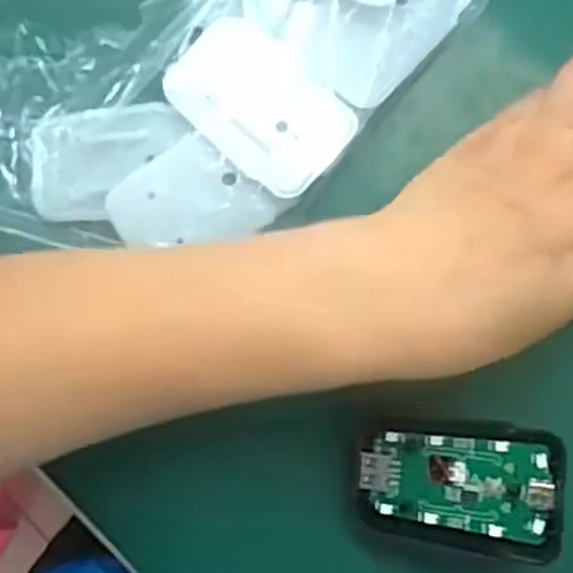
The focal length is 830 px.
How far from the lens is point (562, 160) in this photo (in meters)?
0.259

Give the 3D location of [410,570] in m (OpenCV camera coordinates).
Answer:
(0.047, 0.108, 0.318)

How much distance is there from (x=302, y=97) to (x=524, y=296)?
4.70 inches

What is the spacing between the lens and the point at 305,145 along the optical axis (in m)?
0.314

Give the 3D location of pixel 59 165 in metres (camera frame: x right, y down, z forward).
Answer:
(-0.089, -0.047, 0.321)

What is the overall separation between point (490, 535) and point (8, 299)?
0.176m

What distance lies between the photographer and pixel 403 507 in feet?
0.962

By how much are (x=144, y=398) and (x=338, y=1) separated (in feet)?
0.542

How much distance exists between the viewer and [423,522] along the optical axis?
0.952ft

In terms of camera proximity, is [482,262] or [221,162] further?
[221,162]

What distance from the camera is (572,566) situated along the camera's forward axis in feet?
1.052

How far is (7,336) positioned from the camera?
9.99 inches

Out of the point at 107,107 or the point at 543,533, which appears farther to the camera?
the point at 107,107

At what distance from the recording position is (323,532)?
31.7cm

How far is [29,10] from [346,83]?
0.436 feet

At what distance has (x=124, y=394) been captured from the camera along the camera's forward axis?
0.255m

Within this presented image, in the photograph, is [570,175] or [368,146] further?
[368,146]

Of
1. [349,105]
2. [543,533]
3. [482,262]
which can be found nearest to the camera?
[482,262]

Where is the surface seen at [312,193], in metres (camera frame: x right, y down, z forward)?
(0.010, -0.035, 0.313)

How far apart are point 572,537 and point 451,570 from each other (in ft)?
0.159

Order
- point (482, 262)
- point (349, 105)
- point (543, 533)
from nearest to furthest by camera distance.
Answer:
point (482, 262), point (543, 533), point (349, 105)

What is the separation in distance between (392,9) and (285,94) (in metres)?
0.052

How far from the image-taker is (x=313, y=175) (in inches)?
12.27
